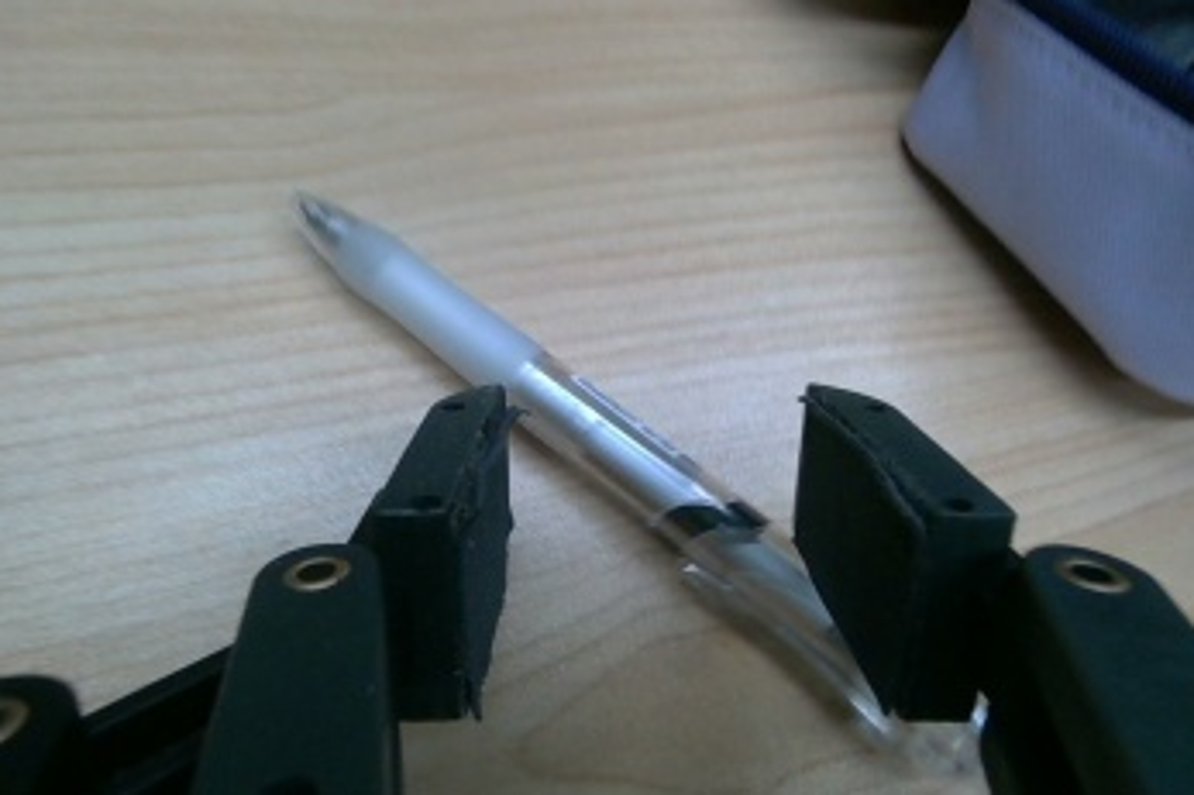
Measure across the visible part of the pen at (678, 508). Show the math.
True size ≈ 13.0 cm
Edge pixels: (322, 200), (954, 748)
Size in pixels = √((954 - 322)² + (748 - 200)²) = 836 px
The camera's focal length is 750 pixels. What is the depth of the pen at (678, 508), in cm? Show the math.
Distance = focal length · true size / size in pixels = 750 · 13.0 / 836 = 11.7 cm
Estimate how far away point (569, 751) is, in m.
0.10
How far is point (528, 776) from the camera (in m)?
0.10
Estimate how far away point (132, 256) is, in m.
0.13
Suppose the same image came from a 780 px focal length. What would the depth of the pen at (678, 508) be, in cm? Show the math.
Distance = focal length · true size / size in pixels = 780 · 13.0 / 836 = 12.1 cm
